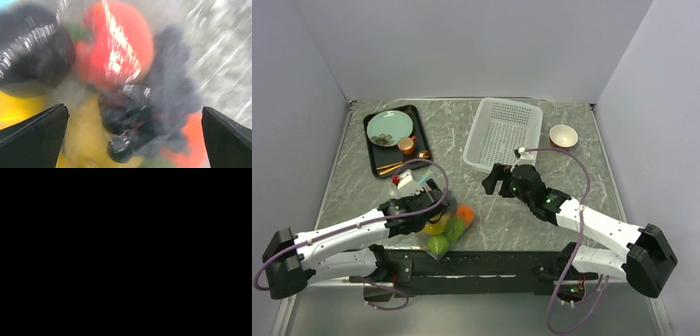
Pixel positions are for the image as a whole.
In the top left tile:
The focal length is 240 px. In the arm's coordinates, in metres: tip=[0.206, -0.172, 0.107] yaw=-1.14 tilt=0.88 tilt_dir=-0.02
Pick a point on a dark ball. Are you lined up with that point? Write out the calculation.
Dark ball: at (20, 51)
Going straight down, the gripper lands at: (113, 100)
Offset right in the picture ≈ -0.063 m
Offset up in the picture ≈ 0.036 m
Picture right, in the arm's axes = (cos(yaw), sin(yaw)) = (cos(-1.14), sin(-1.14)) = (0.418, -0.909)
Picture up, in the arm's axes = (-sin(yaw), cos(yaw)) = (0.909, 0.418)
Move = offset right × picture right + offset up × picture up = -0.063 × (0.418, -0.909) + 0.036 × (0.909, 0.418) = (0.006, 0.072) m
Target = tip + move = (0.206, -0.172) + (0.006, 0.072) = (0.212, -0.100) m
Distance to move = √(0.006² + 0.072²) = 0.072 m
Lined up (within 0.02 m)? 0.072 ≥ 0.02, so no
